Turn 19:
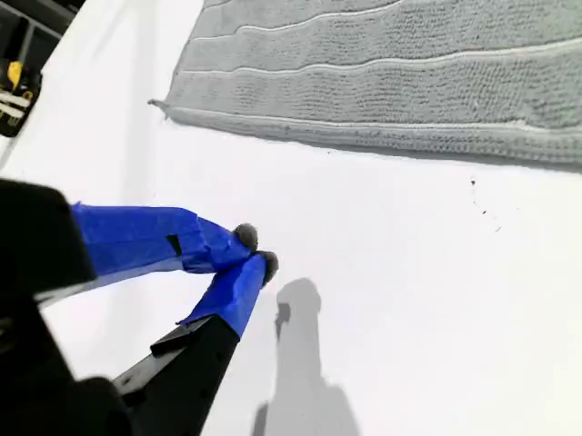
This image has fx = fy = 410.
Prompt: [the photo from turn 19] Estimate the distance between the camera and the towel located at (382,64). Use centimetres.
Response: approx. 15.8 cm

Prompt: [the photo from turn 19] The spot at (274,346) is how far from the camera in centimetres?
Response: approx. 15.7 cm

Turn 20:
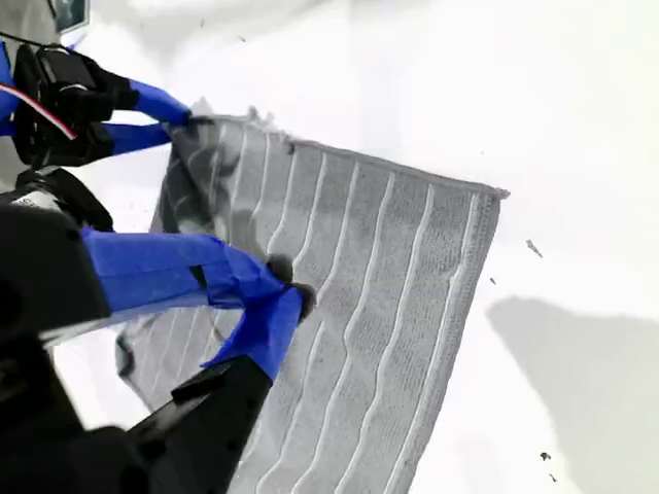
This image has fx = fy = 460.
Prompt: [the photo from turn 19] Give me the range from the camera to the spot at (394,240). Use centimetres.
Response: approx. 13.6 cm

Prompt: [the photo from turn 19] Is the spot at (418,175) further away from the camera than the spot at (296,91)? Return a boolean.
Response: false

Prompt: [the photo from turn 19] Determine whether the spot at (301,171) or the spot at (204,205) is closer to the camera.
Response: the spot at (301,171)

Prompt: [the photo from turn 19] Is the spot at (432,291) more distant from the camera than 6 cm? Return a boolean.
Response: true

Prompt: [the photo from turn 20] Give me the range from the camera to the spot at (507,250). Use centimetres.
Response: approx. 19.0 cm

